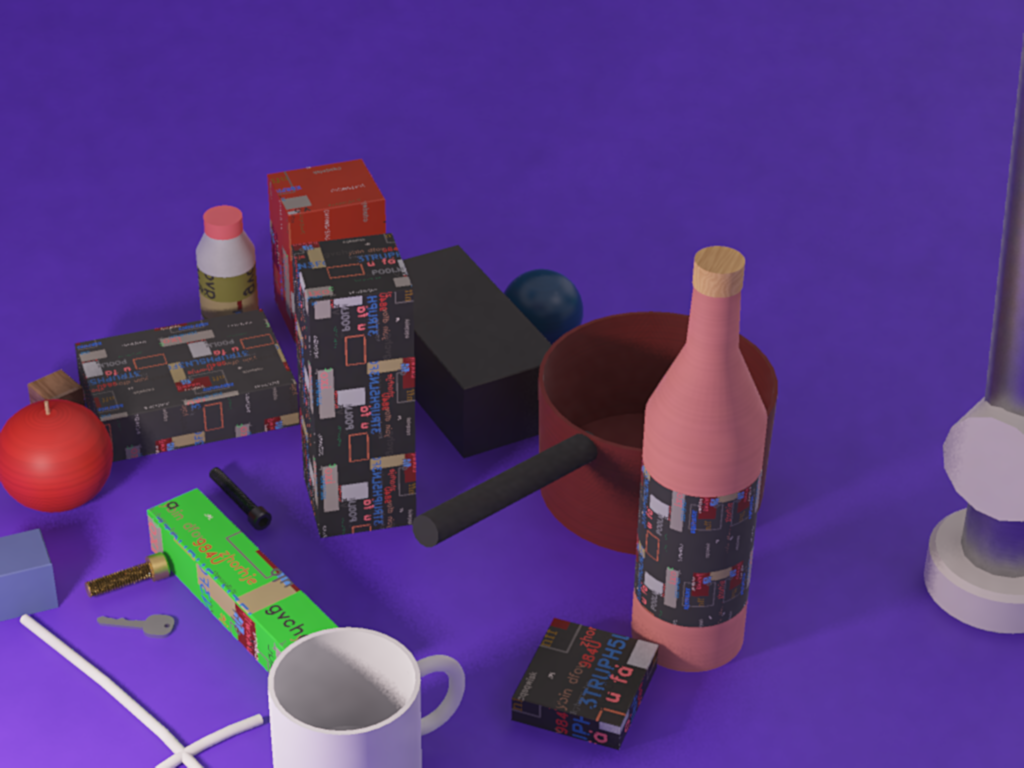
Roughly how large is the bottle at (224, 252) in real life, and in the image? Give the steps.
Actual span ≈ 8.7 cm
Edges: (221, 206), (230, 314)
Apparent span = √((230 − 221)² + (314 − 206)²) = 108 px
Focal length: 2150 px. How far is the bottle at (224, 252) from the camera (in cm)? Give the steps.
Depth = focal length × actual span / apparent span = 2150 × 8.7 / 108 = 173.2 cm
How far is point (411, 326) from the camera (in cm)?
143.9
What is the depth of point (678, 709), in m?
1.398
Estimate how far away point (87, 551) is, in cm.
151.4
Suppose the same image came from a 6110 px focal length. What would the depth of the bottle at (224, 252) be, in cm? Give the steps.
Depth = focal length × actual span / apparent span = 6110 × 8.7 / 108 = 492.2 cm
